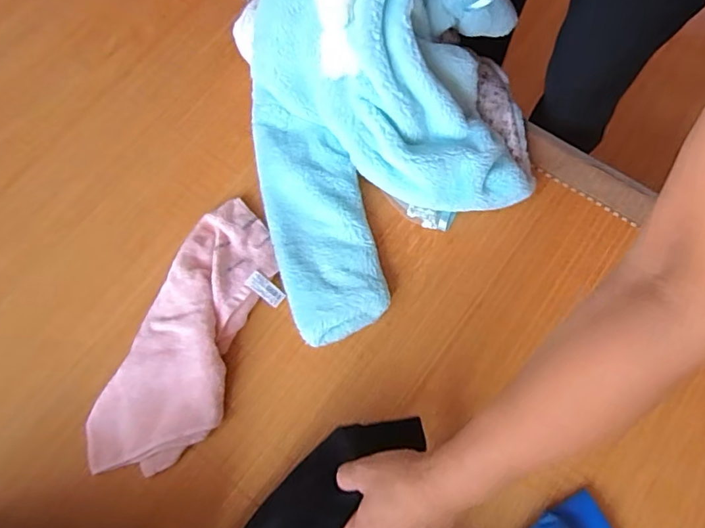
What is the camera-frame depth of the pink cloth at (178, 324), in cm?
63.3
